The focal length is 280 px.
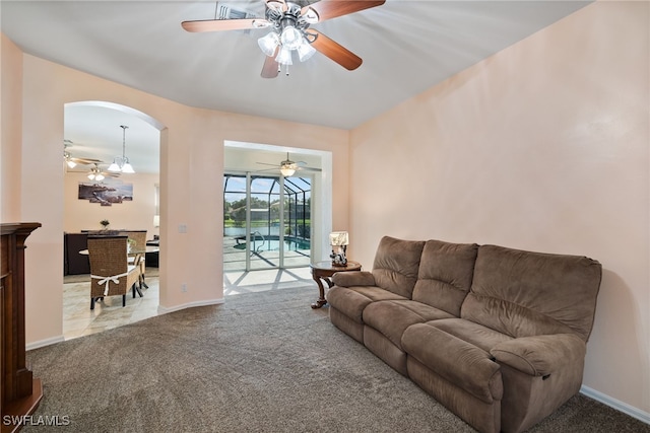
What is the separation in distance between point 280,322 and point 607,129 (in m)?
3.49

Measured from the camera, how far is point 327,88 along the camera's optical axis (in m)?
3.40

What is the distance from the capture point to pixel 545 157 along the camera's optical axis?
7.69 feet

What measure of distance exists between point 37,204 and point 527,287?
4.49 metres

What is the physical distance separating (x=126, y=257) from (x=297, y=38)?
12.5 ft

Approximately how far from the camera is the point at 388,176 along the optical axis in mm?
4188

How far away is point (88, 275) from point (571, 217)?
811 centimetres

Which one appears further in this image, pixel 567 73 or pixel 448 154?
pixel 448 154

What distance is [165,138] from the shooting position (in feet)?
12.6

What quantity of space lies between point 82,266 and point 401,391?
23.1 feet

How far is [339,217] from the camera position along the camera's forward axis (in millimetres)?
5137

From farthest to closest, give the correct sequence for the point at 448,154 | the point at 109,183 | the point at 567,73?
the point at 109,183 > the point at 448,154 > the point at 567,73

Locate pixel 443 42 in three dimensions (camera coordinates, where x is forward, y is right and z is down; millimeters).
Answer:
(2488, 1050, -1550)

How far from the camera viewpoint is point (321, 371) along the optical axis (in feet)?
7.75

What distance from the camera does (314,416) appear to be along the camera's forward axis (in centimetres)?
185

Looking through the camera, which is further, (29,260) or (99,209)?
(99,209)

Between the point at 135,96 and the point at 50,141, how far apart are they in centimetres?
102

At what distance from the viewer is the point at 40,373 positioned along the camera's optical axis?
2311 millimetres

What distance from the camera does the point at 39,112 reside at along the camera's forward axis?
278cm

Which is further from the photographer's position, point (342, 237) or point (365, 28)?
point (342, 237)

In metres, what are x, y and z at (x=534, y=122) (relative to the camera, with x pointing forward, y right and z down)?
(2.42, 1.81, -0.81)

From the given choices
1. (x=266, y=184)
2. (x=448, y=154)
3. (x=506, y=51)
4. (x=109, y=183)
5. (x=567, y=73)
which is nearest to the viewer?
(x=567, y=73)

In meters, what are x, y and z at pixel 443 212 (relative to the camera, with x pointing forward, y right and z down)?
(3.30, 1.39, -0.05)
